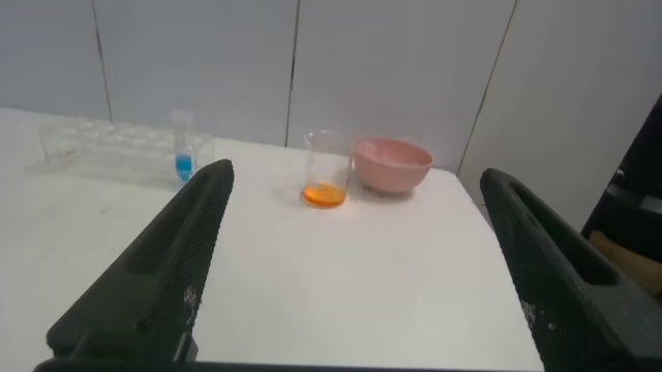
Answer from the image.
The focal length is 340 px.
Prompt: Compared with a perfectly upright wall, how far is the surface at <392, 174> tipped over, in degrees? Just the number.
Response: 17

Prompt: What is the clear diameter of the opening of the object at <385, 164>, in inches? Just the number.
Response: 5.5

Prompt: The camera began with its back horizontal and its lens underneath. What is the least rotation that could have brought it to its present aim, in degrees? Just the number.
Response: 64

